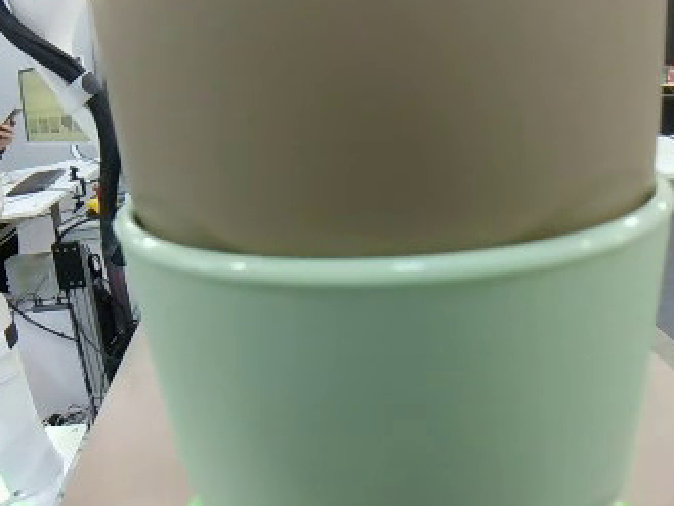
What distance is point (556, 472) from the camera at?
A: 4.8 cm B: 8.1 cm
B
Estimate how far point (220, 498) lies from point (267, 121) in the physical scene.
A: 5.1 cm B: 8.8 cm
A
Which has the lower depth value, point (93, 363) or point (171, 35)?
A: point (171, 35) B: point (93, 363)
A
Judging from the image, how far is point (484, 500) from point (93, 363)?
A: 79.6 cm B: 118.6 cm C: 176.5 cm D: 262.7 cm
D
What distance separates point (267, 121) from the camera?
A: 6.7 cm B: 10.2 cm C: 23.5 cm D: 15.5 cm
A
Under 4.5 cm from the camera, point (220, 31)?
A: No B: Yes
A
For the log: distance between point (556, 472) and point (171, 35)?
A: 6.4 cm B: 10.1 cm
A
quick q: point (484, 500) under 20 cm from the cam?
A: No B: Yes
B
